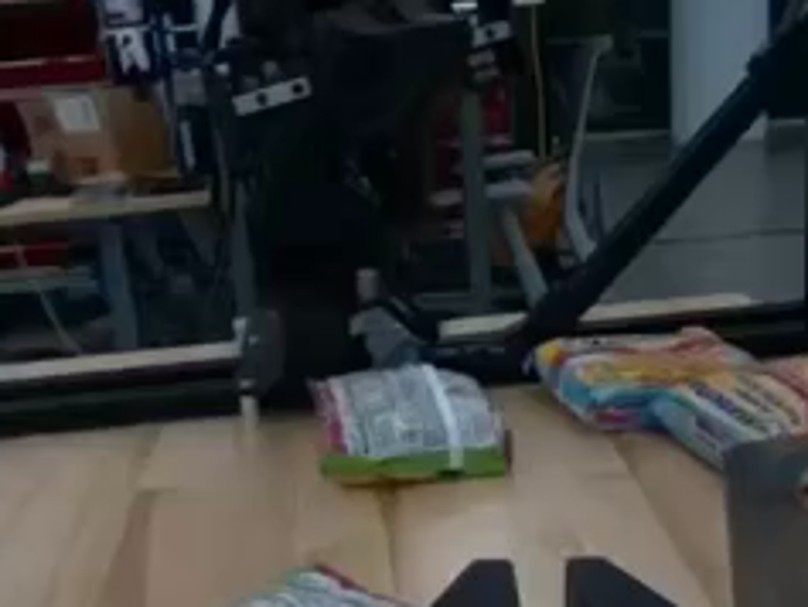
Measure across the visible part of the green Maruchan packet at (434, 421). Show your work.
Real size ≈ 10.3 cm
Opposite edges: (323, 428), (500, 418)
Size in the image = sqrt((500 - 323)^2 + (428 - 418)^2) = 177 px
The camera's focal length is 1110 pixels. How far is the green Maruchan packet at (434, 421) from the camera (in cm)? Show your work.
Depth = focal length * real size / size in the image = 1110 * 10.3 / 177 = 64.6 cm
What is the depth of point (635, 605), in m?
0.093
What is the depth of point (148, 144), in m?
2.955
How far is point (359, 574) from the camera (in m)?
0.527
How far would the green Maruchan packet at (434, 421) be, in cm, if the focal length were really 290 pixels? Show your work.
Depth = focal length * real size / size in the image = 290 * 10.3 / 177 = 16.9 cm
